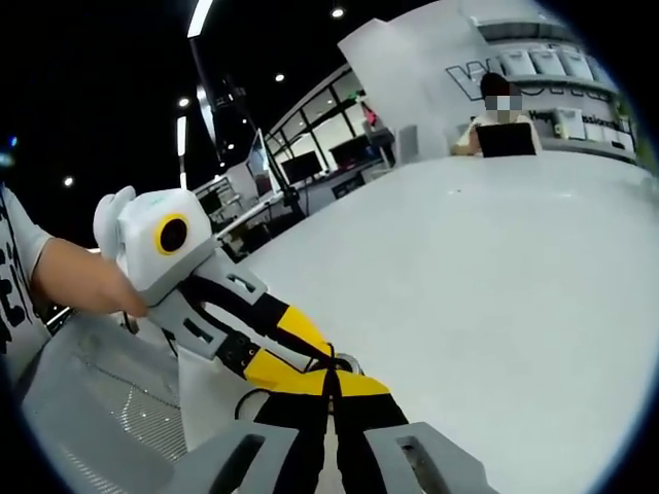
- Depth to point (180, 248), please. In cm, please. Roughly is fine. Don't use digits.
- twelve centimetres
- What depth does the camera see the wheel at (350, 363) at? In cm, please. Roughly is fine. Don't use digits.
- fourteen centimetres
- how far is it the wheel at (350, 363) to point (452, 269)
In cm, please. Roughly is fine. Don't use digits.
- fifteen centimetres
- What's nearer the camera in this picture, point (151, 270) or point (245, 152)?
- point (151, 270)
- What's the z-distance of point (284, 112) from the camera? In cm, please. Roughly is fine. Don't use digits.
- three hundred twenty-four centimetres
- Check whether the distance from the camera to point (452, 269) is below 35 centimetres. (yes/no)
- yes
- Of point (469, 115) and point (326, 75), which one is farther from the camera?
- point (326, 75)
